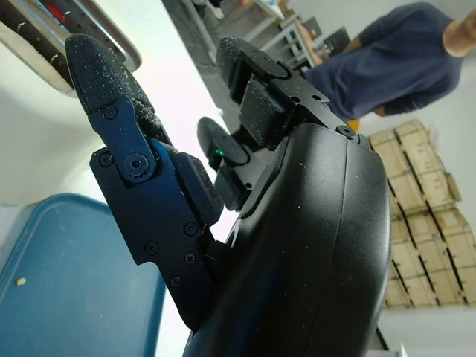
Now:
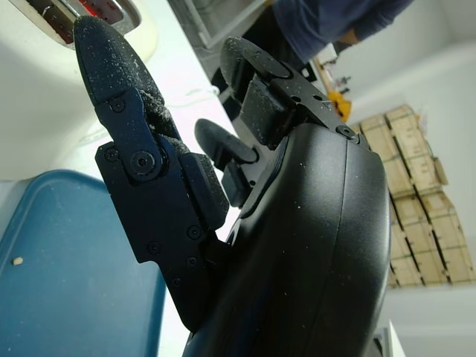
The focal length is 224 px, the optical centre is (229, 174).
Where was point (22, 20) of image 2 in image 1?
[28, 74]
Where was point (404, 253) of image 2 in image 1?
[418, 272]
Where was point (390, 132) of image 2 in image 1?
[400, 147]
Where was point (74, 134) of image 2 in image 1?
[78, 163]
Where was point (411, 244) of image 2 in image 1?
[425, 262]
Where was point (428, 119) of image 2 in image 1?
[439, 134]
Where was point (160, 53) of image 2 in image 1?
[166, 78]
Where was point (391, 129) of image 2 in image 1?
[401, 144]
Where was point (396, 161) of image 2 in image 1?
[407, 176]
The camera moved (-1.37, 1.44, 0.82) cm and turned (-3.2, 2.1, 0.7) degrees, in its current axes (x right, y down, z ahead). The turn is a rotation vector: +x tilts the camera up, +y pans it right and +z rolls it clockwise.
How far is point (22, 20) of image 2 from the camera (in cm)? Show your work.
Same point in image 1: (28, 74)
Lens distortion: too large to triangulate
Depth ~ 9.8 cm
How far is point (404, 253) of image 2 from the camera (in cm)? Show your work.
Same point in image 1: (418, 272)
Lens distortion: small
Corrected for the turn = (418, 272) rotated by (3.2, -2.1, -0.7) degrees = (402, 253)
Shift in x = 402 - 404 = -2 px, too small to triangulate
Depth ~ 289.5 cm
